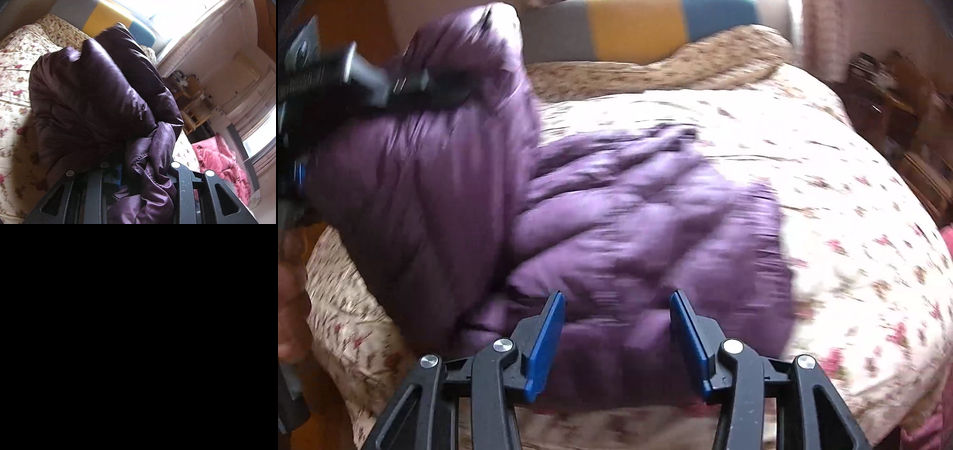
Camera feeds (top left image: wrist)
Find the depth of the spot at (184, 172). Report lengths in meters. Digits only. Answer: 0.07
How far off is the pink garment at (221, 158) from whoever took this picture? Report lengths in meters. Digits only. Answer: 0.84
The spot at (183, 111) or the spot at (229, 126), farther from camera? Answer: spot at (229, 126)
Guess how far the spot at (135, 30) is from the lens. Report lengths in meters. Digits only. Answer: 0.92
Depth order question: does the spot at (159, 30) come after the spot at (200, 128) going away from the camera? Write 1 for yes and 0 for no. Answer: 0
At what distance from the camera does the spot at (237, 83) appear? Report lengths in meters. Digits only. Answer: 1.85
